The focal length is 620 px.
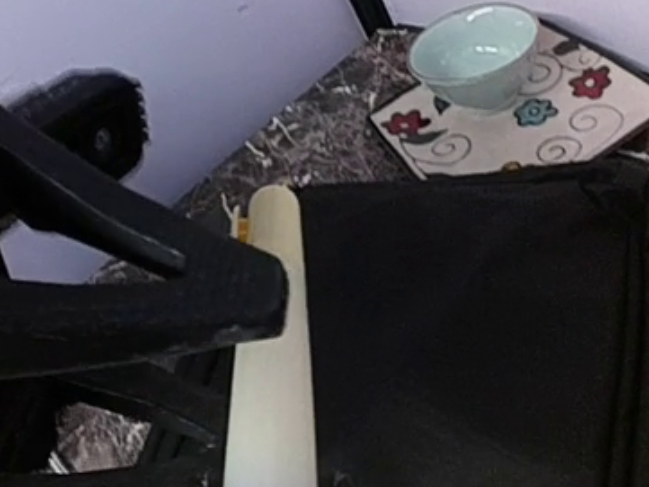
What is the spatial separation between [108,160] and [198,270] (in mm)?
102

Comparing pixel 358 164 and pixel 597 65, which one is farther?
pixel 358 164

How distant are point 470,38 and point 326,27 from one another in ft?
0.899

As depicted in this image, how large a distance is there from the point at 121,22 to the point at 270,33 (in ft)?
0.619

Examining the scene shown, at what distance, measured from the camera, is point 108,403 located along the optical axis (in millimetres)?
141

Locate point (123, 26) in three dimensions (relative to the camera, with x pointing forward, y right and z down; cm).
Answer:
(60.4, -21.3, -23.1)

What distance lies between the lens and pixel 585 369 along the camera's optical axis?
288 millimetres

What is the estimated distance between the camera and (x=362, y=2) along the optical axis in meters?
0.753

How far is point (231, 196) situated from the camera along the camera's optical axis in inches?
24.68

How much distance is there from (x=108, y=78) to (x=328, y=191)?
258mm

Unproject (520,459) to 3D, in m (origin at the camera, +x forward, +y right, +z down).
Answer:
(0.275, 0.095, 0.104)

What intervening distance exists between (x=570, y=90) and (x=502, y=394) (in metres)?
0.313

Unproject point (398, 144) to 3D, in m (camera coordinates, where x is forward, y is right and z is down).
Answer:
(0.545, 0.067, -0.088)

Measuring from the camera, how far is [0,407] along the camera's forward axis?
0.124 metres

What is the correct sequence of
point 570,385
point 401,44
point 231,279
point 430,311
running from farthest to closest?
point 401,44 → point 430,311 → point 570,385 → point 231,279

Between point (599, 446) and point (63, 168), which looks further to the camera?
point (599, 446)

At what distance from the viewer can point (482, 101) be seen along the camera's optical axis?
500 millimetres

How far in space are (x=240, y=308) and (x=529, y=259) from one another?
270 millimetres

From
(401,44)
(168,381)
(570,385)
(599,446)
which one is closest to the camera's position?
(168,381)

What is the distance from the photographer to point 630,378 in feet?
0.879

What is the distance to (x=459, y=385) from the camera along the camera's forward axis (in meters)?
0.310

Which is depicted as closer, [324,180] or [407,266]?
[407,266]

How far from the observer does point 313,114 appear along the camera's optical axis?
0.665 m
